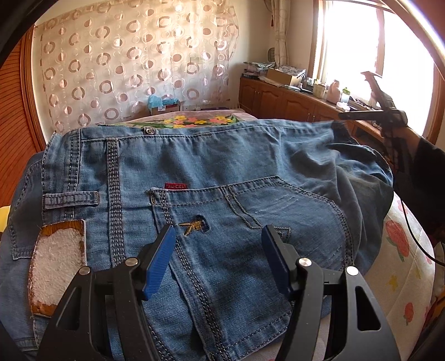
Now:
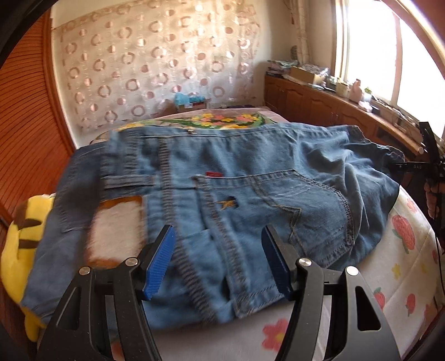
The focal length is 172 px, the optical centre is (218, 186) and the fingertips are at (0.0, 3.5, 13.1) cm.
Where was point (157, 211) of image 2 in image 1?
[101, 242]
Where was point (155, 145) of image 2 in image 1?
[102, 150]
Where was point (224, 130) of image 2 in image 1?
[191, 128]
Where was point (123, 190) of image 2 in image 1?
[64, 212]
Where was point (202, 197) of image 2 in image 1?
[159, 219]
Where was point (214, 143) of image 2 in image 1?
[177, 145]
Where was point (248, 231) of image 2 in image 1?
[222, 265]
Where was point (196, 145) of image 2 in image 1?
[154, 148]
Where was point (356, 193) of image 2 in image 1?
[353, 202]
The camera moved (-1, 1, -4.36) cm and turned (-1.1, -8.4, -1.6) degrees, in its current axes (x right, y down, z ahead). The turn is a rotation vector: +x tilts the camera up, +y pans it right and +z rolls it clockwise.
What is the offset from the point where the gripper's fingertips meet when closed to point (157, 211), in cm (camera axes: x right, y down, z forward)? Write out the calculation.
Match in image 1: (101, 242)
Lens distortion: too large to triangulate
Depth by eye ≈ 14.1 cm
Right of the camera ≈ -5.3 cm
Down from the camera ≈ 2.2 cm
From the fingertips = (right, down, depth) - fingertips = (-5.3, 2.2, 14.1) - (0.0, 3.5, 13.1) = (-5.3, -1.3, 1.0) cm
If I closed now, would that point be between the fingertips? no
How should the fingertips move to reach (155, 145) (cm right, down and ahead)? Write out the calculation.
Match in image 1: (102, 150)
Lens distortion: too large to triangulate
Depth by eye ≈ 17.5 cm
Right of the camera ≈ -6.8 cm
Down from the camera ≈ -4.5 cm
From the fingertips = (right, down, depth) - fingertips = (-6.8, -4.5, 17.5) - (0.0, 3.5, 13.1) = (-6.8, -8.0, 4.4) cm
If I closed now, would that point be between the fingertips? no
